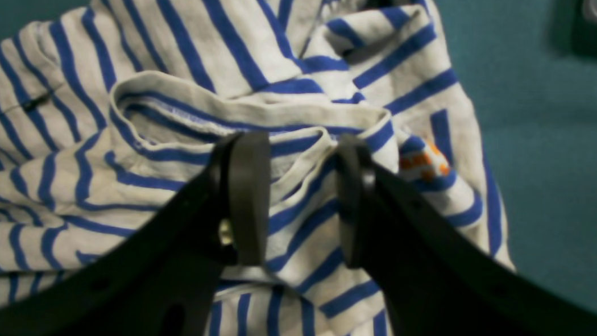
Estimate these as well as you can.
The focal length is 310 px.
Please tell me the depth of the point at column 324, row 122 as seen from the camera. 11.6cm
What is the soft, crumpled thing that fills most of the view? It is a piece of cloth, possibly a garment such as a shirt.
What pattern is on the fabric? Dark blue and white stripes
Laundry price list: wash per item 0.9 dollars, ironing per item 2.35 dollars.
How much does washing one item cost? 0.9 dollars
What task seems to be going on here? A gripper seems to be grasping or handling a crumpled piece of fabric, perhaps to pick it up or fold it.
